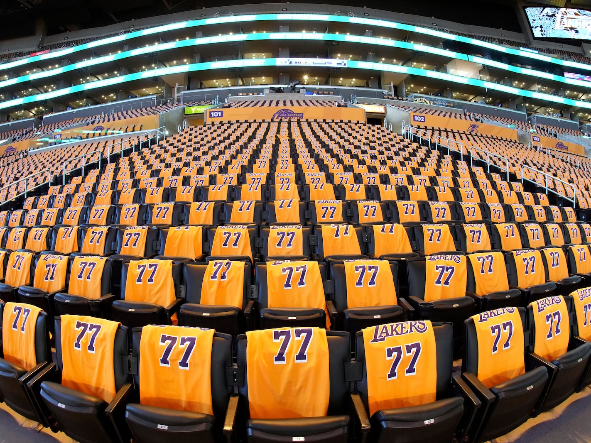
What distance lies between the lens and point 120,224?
3936mm

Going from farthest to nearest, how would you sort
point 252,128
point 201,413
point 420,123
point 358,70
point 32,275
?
point 358,70 → point 420,123 → point 252,128 → point 32,275 → point 201,413

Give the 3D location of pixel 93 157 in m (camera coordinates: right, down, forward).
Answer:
(-6.63, -2.08, 8.44)

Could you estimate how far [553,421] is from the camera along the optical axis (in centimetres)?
172

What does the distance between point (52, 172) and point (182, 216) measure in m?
6.24

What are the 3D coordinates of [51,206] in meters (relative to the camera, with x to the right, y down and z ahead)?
(-4.83, -0.29, 5.05)

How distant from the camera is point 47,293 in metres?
2.19

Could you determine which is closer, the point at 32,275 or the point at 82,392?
the point at 82,392

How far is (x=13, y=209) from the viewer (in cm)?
583

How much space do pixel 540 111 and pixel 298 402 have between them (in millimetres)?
37753

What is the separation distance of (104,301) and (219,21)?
1091 inches

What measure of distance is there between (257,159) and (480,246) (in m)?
5.41

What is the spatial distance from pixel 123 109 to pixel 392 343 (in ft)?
89.4

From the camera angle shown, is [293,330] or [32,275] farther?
[32,275]

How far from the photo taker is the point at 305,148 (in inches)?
346

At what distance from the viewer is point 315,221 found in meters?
3.91

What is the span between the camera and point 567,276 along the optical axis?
9.65 ft

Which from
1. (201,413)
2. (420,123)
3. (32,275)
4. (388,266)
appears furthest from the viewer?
(420,123)

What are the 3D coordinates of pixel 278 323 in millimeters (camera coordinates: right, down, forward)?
(-111, 659, 1730)

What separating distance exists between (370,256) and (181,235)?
85.7 inches

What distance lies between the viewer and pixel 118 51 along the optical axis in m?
24.9

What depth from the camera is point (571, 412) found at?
1794mm

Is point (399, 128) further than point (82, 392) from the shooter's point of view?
Yes
